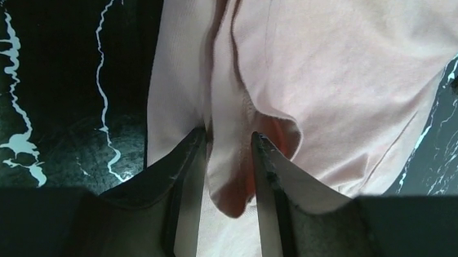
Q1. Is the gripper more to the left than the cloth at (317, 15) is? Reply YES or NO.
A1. YES

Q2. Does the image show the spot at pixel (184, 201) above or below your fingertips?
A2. below

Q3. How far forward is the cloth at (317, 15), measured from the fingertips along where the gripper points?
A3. 1.5 in

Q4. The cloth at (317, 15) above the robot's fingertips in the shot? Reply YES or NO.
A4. YES

